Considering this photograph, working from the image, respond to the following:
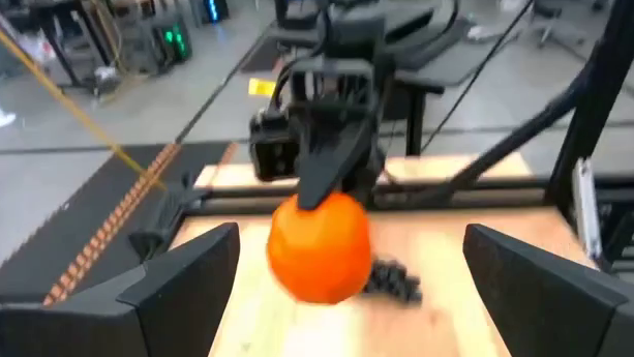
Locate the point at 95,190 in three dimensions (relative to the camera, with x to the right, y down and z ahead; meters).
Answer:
(-1.559, 0.088, 2.375)

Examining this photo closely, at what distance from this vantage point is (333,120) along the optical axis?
0.230 metres

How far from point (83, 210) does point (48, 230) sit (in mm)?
212

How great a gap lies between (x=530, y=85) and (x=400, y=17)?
2.375 metres

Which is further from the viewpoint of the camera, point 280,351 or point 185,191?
point 185,191

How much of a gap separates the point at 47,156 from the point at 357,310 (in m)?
3.402

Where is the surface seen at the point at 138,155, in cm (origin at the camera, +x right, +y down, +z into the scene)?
(-145.4, -18.4, 274.8)

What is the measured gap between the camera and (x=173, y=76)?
13.893 feet

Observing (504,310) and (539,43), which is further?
(539,43)

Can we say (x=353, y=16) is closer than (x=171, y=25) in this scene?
Yes

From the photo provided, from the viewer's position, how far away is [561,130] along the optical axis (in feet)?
7.690

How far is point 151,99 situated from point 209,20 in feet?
8.747

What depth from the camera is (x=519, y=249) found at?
8.2 centimetres

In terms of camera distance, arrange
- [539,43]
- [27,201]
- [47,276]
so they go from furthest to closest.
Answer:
[539,43] > [27,201] > [47,276]

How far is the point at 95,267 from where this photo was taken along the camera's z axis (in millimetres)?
1779

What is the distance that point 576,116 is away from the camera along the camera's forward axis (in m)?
0.505

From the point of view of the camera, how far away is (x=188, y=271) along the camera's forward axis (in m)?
0.074

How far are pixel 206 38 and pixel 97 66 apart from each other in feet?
5.297

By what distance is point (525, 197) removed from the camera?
61.0 centimetres

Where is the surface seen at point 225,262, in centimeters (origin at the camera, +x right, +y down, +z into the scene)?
(-2.4, 2.3, 9.0)

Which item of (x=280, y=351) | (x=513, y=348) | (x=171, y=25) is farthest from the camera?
(x=171, y=25)

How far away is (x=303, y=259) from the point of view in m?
0.190

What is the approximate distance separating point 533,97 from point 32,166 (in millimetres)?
4197
